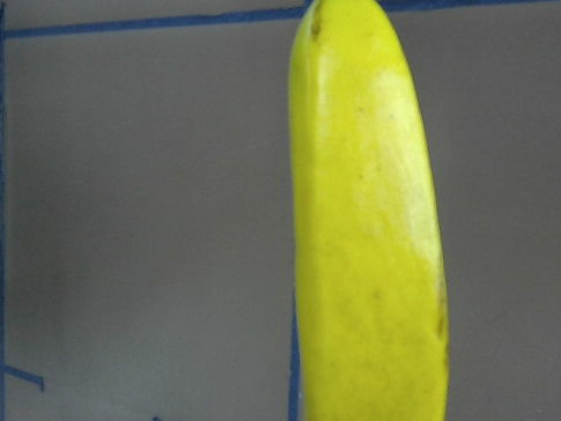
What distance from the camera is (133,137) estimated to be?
0.54m

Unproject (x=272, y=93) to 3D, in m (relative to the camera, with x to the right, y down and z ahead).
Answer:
(-0.007, -0.102, 0.460)

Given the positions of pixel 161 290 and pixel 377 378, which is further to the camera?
pixel 161 290

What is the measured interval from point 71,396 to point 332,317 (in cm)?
59.7

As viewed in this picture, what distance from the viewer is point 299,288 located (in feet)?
0.39

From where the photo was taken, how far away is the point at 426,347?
111 mm

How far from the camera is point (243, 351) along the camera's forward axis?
0.50 metres

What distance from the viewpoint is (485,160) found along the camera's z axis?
0.38 m

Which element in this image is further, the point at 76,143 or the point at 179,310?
the point at 76,143

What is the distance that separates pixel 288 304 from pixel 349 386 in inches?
14.30

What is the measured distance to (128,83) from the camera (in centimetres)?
54.1

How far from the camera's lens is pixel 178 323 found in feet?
1.76

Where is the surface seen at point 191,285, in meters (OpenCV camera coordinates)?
(-0.085, 0.071, 0.524)

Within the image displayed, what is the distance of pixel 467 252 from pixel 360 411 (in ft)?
1.00

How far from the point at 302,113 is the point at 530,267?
0.31m

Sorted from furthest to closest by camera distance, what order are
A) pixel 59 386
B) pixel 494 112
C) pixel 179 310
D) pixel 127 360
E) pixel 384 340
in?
1. pixel 59 386
2. pixel 127 360
3. pixel 179 310
4. pixel 494 112
5. pixel 384 340

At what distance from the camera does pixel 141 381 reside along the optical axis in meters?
0.57

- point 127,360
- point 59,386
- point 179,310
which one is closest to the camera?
point 179,310

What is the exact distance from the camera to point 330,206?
0.11 m

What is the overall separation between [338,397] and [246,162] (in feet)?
1.24

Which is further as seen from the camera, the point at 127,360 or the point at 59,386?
the point at 59,386

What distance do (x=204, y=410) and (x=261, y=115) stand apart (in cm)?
28.8

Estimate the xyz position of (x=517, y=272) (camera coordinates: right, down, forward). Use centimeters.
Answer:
(16.9, 4.4, 37.4)
